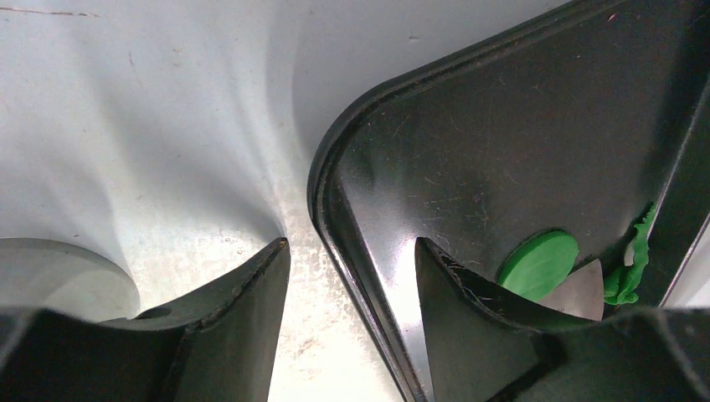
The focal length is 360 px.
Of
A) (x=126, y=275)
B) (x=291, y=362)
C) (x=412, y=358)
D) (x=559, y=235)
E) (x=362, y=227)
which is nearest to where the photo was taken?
(x=126, y=275)

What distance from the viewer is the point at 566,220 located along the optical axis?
0.22 metres

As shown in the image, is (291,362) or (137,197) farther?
(291,362)

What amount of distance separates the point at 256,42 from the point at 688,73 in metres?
0.22

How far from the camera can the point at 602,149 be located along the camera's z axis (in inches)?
7.71

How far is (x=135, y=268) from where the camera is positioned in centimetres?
13.2

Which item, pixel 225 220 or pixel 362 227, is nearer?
pixel 225 220

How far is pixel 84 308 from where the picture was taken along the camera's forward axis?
12.1 cm

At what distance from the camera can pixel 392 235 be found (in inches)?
6.73

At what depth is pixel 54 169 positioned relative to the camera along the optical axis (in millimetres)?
104

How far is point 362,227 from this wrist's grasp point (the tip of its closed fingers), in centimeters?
1.4

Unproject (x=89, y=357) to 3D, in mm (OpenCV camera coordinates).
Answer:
(-31, 18, 41)

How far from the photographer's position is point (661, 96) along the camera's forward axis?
190 millimetres

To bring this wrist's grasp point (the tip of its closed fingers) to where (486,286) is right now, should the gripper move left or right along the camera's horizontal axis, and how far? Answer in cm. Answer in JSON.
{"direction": "right", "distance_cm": 3.6}

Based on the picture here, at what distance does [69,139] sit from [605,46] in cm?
20.4

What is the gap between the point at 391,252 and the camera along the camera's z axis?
17.8 centimetres

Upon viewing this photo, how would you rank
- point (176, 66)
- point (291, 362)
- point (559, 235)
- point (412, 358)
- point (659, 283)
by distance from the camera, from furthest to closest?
1. point (659, 283)
2. point (412, 358)
3. point (559, 235)
4. point (291, 362)
5. point (176, 66)

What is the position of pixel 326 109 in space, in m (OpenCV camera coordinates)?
(-0.011, -0.032, 0.125)

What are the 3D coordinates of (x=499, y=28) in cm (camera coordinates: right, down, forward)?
(5.3, -6.4, 13.3)

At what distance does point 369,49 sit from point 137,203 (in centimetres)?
9.2

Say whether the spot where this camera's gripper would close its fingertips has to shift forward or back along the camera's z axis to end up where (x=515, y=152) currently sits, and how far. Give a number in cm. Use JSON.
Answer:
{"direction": "forward", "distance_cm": 2.2}

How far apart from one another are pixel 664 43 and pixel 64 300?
0.27m

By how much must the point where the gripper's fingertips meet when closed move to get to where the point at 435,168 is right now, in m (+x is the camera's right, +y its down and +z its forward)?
(0.037, -0.032, 0.009)

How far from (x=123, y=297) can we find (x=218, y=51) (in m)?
0.10

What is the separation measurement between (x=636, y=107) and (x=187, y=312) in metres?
0.23

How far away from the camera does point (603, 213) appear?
234 millimetres

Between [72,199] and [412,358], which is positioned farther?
[412,358]
